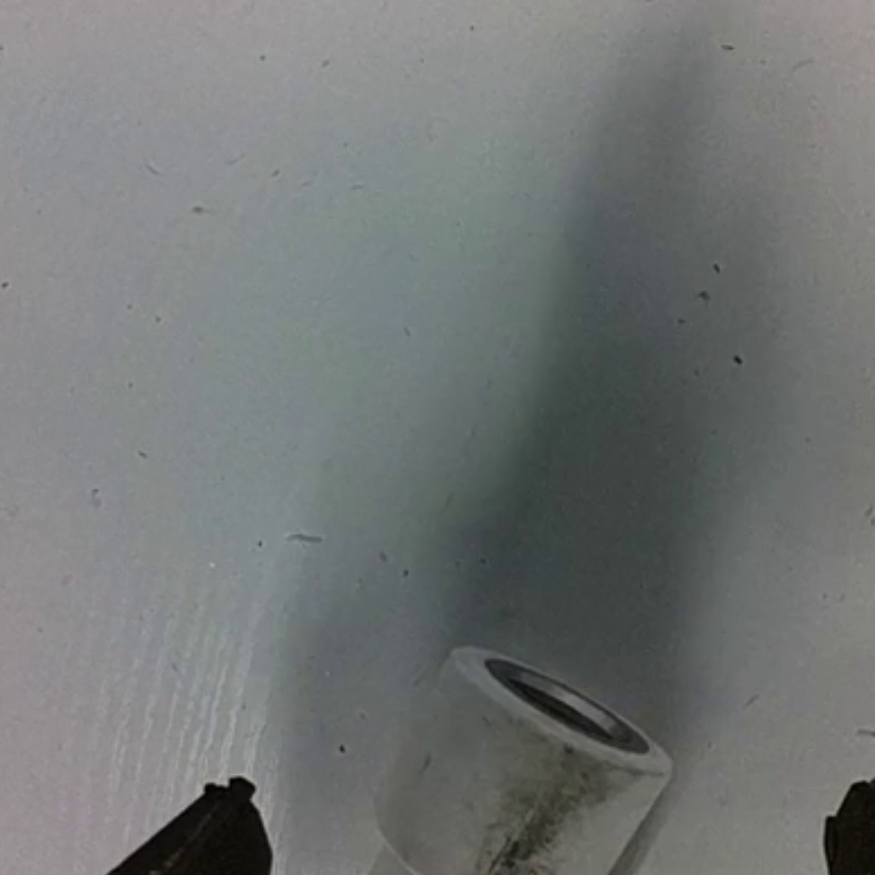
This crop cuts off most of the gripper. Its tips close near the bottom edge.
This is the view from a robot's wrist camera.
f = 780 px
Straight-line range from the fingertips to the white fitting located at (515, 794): 8 mm.
